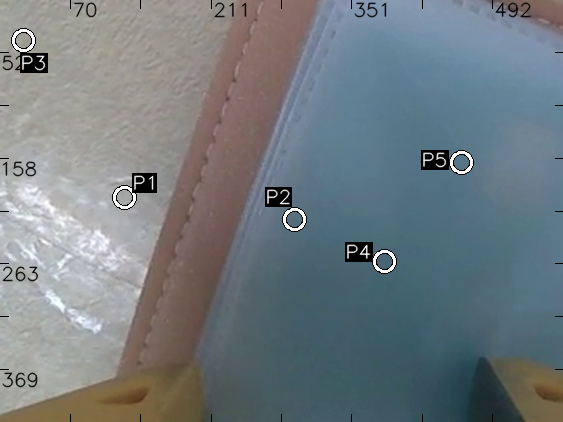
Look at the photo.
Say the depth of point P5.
0.093 m.

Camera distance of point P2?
0.099 m.

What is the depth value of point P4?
0.098 m.

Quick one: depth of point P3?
0.105 m.

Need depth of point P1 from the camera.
0.107 m.

